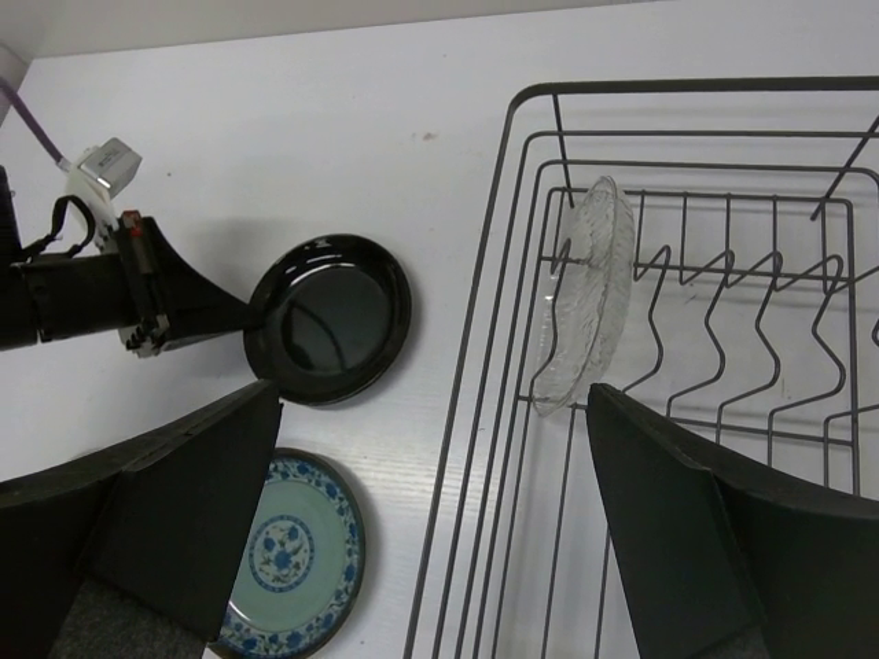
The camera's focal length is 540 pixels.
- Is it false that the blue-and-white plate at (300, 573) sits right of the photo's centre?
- Yes.
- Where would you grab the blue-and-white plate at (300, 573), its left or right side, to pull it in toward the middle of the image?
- Right.
